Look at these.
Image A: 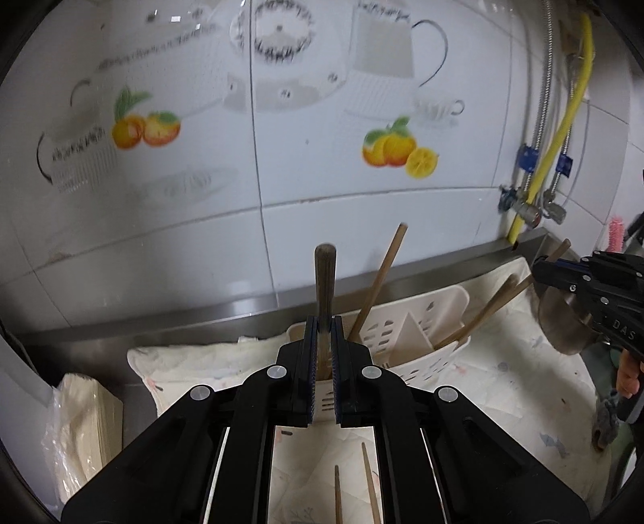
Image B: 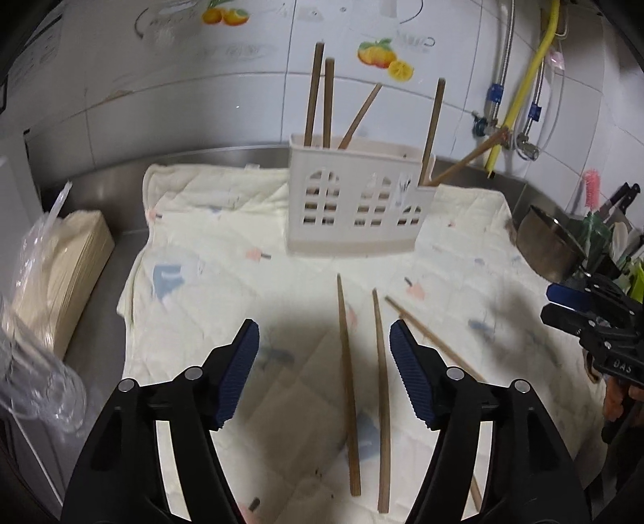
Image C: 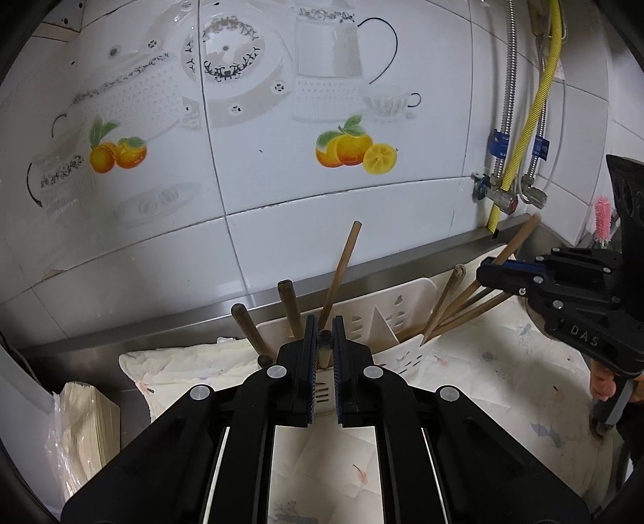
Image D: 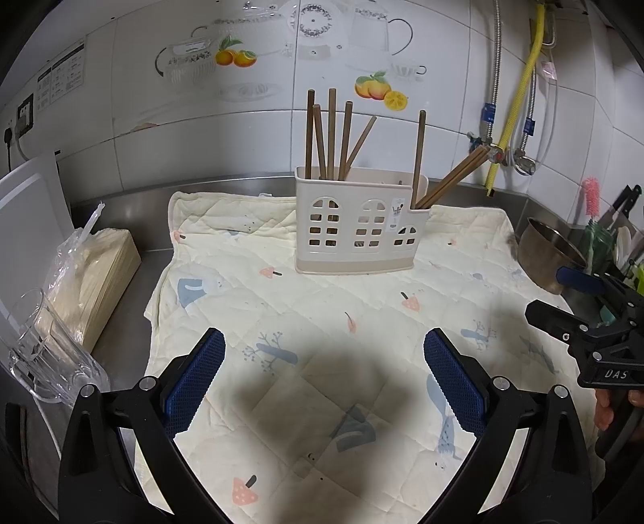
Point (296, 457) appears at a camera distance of 16.2 cm.
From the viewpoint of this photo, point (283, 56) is 28.2 cm away.
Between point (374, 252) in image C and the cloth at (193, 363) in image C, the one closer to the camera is the cloth at (193, 363) in image C.
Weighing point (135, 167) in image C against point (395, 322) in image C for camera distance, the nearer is point (135, 167) in image C.
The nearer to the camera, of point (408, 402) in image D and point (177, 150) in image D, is point (408, 402) in image D.
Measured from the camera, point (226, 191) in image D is 36.9 cm away.
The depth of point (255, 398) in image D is 20.6 cm.
